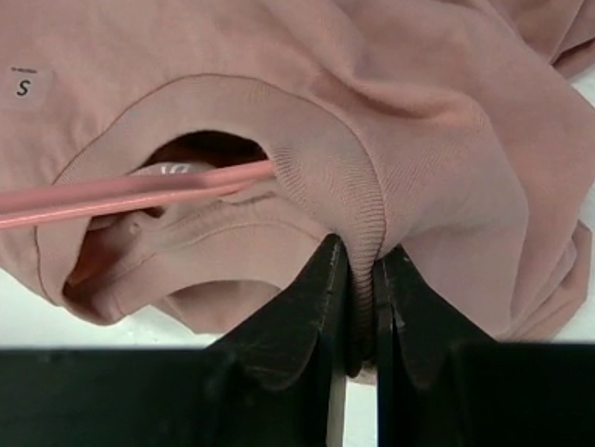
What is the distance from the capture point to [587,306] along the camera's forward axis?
0.270 metres

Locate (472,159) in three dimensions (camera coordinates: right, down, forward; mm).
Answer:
(42, -15, 145)

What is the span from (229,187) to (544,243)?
4.47 inches

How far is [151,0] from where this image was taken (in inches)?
8.37

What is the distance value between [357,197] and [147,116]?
0.121 meters

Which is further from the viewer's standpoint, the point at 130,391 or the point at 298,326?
the point at 298,326

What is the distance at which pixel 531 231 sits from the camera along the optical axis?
0.209m

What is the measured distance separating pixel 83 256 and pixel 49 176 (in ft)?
0.117

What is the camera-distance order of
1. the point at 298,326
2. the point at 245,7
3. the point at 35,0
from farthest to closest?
the point at 35,0, the point at 245,7, the point at 298,326

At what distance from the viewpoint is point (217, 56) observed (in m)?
0.196

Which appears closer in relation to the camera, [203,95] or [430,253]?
[430,253]

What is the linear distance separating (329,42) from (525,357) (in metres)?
0.132

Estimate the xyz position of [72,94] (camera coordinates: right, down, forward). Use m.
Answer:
(-0.089, -0.052, 0.249)

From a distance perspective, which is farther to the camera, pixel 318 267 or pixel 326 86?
pixel 326 86

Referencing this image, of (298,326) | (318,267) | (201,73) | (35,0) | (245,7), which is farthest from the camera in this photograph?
(35,0)

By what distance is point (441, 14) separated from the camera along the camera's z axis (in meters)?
0.187

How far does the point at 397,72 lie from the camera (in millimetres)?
176

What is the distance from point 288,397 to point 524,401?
0.036 meters

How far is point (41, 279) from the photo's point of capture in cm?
26.3

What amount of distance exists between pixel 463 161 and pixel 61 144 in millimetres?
174

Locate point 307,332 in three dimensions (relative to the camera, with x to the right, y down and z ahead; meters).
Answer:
(0.002, 0.015, 0.089)

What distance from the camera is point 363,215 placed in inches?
5.01

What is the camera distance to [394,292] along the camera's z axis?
106 millimetres
